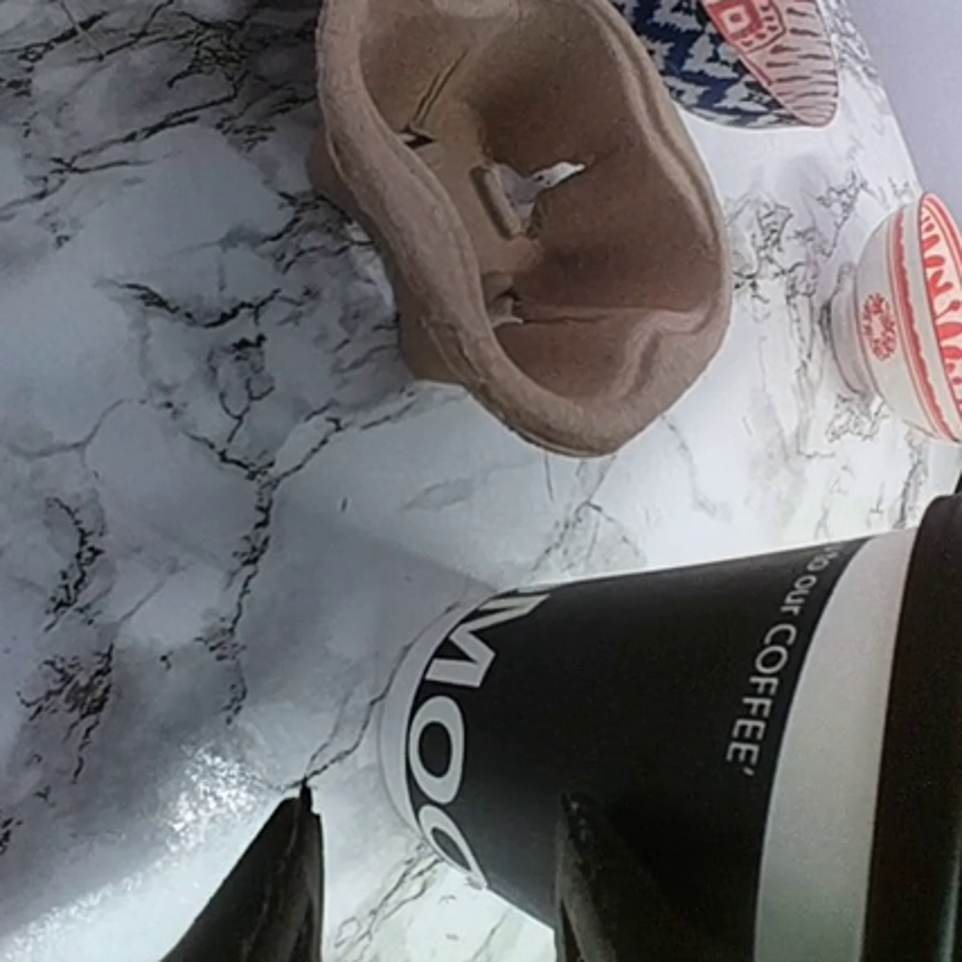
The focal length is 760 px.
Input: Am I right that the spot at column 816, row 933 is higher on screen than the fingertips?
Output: no
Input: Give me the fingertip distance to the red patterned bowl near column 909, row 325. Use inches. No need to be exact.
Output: 10
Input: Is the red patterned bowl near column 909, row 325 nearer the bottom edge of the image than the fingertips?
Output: no
